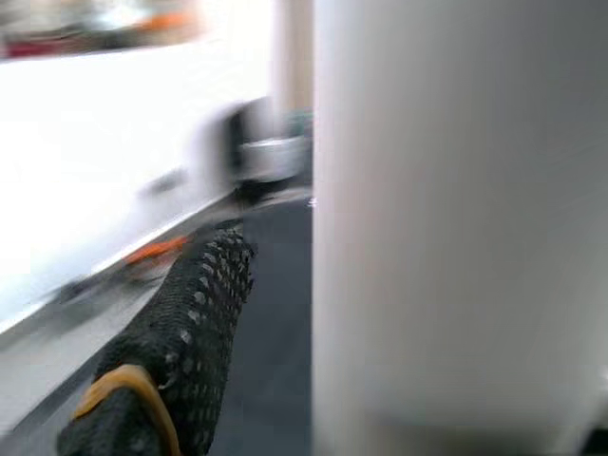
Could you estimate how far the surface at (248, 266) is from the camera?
~8.6 centimetres
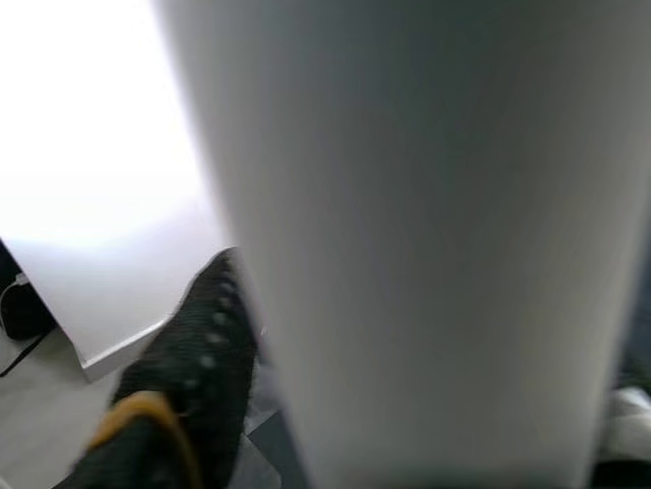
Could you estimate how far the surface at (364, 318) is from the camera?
~4.9 centimetres
